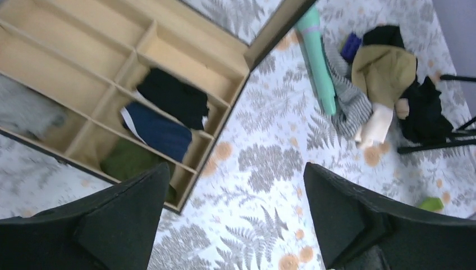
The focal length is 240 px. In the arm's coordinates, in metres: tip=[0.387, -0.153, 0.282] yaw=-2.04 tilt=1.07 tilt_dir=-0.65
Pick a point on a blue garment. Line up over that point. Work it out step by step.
Blue garment: at (161, 133)
Spot straight below the gripper: (189, 173)
Gap right in the picture ≈ -0.044 m
Gap up in the picture ≈ 0.056 m
Picture right, in the arm's axes = (cos(yaw), sin(yaw)) = (cos(-2.04), sin(-2.04)) = (-0.452, -0.892)
Picture up, in the arm's axes = (-sin(yaw), cos(yaw)) = (0.892, -0.452)
Move = gap right × picture right + gap up × picture up = -0.044 × (-0.452, -0.892) + 0.056 × (0.892, -0.452) = (0.070, 0.014) m
Goal = tip + move = (0.387, -0.153) + (0.070, 0.014) = (0.457, -0.139) m
Length of the move = √(0.070² + 0.014²) = 0.071 m
Lined up already (within 0.02 m)? 0.071 ≥ 0.02, so no
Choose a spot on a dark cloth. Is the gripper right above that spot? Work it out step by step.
Dark cloth: at (174, 95)
Spot straight below the gripper: (189, 173)
Gap right in the picture ≈ -0.029 m
Gap up in the picture ≈ 0.114 m
Picture right, in the arm's axes = (cos(yaw), sin(yaw)) = (cos(-2.04), sin(-2.04)) = (-0.452, -0.892)
Picture up, in the arm's axes = (-sin(yaw), cos(yaw)) = (0.892, -0.452)
Move = gap right × picture right + gap up × picture up = -0.029 × (-0.452, -0.892) + 0.114 × (0.892, -0.452) = (0.115, -0.026) m
Goal = tip + move = (0.387, -0.153) + (0.115, -0.026) = (0.502, -0.179) m
Length of the move = √(0.115² + (-0.026)²) = 0.118 m
Lined up (within 0.02 m)? 0.118 ≥ 0.02, so no
